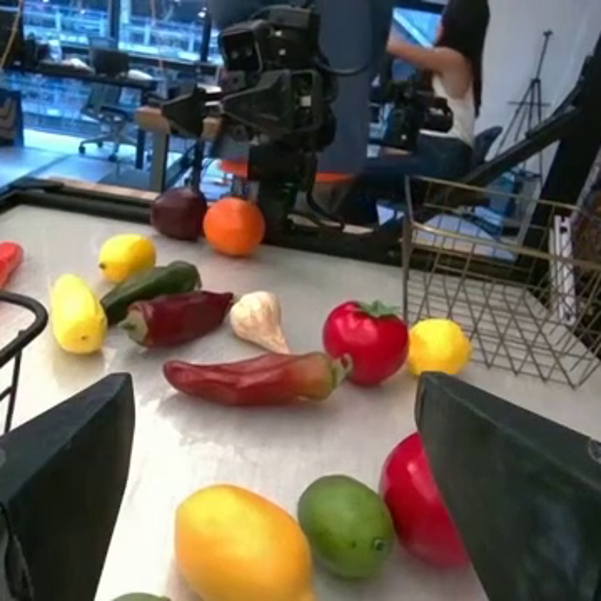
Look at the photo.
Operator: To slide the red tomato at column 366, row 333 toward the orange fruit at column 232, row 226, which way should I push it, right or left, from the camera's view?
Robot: Left
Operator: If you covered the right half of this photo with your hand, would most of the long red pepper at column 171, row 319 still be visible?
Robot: Yes
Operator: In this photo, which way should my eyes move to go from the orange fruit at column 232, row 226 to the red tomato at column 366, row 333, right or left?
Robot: Right
